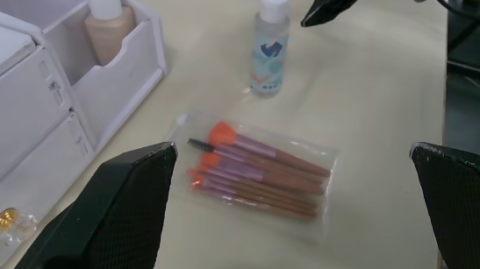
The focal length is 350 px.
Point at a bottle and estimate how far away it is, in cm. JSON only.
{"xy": [273, 20], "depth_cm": 28.8}
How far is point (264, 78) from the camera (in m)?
0.33
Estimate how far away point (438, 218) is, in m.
0.09
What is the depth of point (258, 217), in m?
0.26
